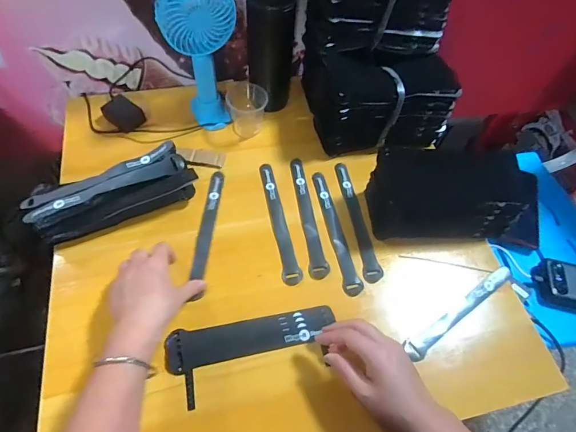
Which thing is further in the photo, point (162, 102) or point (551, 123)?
point (551, 123)

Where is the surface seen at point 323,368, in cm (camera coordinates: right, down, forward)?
(4.2, 18.1, 43.6)

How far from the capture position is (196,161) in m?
0.578

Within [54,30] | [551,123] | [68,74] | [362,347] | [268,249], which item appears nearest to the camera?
[362,347]

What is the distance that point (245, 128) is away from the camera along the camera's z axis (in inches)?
24.91

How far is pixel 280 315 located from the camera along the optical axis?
0.468 m

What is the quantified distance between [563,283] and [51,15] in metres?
0.952

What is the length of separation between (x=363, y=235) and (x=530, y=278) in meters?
0.351

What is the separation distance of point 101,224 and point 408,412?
1.421 feet

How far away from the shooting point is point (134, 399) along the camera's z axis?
33.7 centimetres

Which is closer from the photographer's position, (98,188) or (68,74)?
(98,188)

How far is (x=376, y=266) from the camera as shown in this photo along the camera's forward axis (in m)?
0.515

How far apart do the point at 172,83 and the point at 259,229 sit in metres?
0.360

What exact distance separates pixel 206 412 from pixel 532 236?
0.651 m

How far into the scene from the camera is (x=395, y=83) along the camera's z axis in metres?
0.558

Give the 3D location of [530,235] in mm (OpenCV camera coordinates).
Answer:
(460, 37, 699)

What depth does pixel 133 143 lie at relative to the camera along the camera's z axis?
0.614m

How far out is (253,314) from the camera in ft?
1.534

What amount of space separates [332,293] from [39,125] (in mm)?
640

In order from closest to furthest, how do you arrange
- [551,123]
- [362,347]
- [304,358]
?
[362,347]
[304,358]
[551,123]

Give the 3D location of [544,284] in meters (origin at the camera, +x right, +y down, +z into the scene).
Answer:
(0.454, 0.121, 0.650)

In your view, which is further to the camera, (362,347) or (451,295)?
(451,295)

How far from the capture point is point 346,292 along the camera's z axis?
1.619 ft
